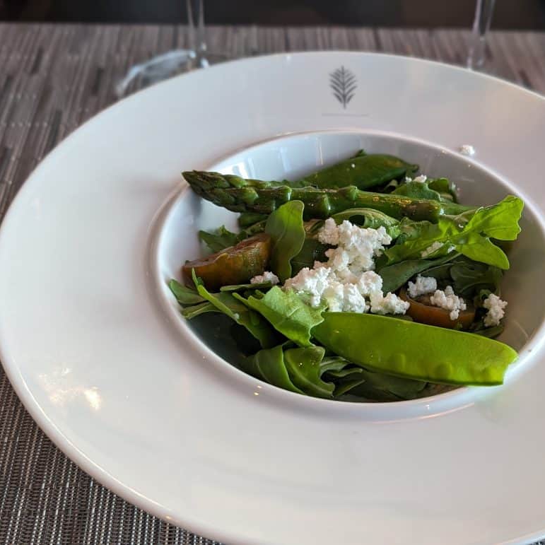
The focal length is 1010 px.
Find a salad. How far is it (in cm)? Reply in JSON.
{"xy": [354, 280], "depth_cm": 36.3}
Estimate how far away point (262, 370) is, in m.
0.342
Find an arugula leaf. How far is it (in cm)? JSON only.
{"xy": [467, 235], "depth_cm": 37.3}
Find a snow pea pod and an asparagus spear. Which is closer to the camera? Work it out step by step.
Snow pea pod: pixel (415, 350), depth ≈ 33.9 cm
Asparagus spear: pixel (310, 196), depth ≈ 39.2 cm
Comparison: 33.9 < 39.2
Answer: snow pea pod
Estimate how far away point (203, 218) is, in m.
0.402
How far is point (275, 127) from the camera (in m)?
0.432
